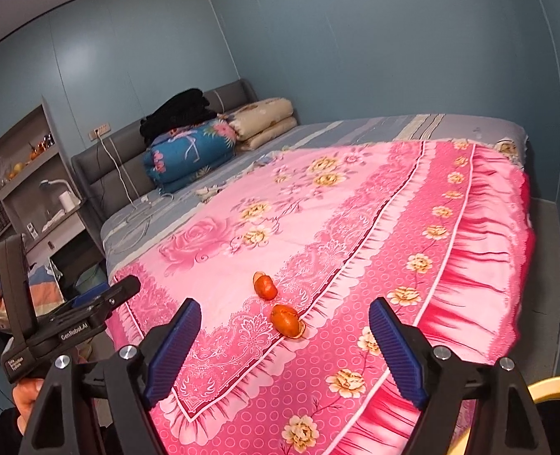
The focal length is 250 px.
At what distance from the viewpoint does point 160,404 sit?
12.56 inches

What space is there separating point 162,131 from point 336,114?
4.258ft

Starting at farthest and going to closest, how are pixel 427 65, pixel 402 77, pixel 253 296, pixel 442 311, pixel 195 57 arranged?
pixel 195 57 → pixel 402 77 → pixel 427 65 → pixel 253 296 → pixel 442 311

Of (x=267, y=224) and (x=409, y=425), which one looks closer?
(x=409, y=425)

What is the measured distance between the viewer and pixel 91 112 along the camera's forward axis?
1519mm

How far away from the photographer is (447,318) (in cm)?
29.6

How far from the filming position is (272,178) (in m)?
1.074

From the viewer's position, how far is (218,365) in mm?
374

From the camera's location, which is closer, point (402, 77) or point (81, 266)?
point (402, 77)

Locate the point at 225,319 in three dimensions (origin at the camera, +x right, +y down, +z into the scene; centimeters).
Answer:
(-10.9, 18.2, 47.2)

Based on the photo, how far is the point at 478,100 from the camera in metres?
0.965

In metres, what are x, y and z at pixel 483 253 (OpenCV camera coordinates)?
(0.367, 0.046, 0.349)

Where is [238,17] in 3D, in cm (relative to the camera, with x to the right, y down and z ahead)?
(-41.1, -202.5, 179.0)

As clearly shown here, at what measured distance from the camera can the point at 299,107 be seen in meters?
2.037

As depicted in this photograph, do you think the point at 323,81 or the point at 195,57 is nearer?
the point at 323,81

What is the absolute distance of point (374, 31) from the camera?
1.170 meters

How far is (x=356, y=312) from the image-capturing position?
38.5 cm

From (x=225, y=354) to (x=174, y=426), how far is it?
0.162 m

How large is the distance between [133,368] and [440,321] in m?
0.378

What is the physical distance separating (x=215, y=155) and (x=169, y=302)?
1.275 meters

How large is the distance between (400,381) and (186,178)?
5.552 ft

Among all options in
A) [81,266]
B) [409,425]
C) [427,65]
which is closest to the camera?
[409,425]

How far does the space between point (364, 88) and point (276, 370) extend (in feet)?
5.801
